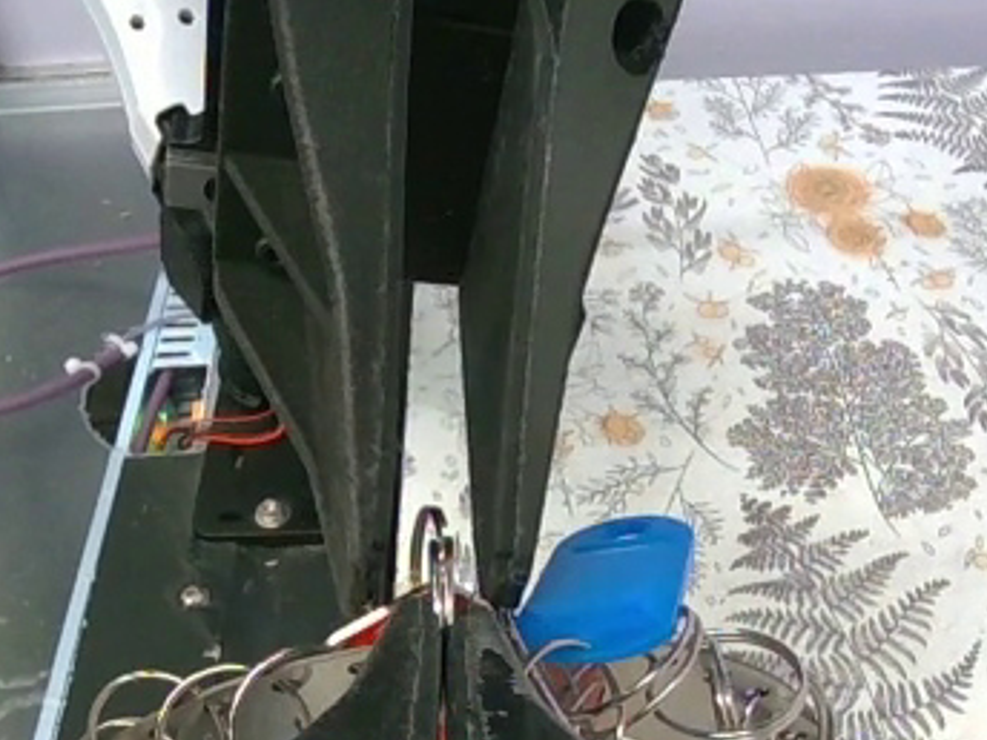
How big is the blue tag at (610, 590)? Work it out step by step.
True size ≈ 2.0 cm
Endpoints: (535, 590), (684, 590)
Size in pixels = 684 - 535 = 149 px
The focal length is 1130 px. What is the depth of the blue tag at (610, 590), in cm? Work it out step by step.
Distance from the camera = focal length * true size / size in pixels = 1130 * 2.0 / 149 = 15.2 cm
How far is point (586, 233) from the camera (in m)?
0.153
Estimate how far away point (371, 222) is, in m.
0.147
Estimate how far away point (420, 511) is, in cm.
49.0
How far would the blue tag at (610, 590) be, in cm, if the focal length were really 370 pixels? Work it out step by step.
Distance from the camera = focal length * true size / size in pixels = 370 * 2.0 / 149 = 5.0 cm
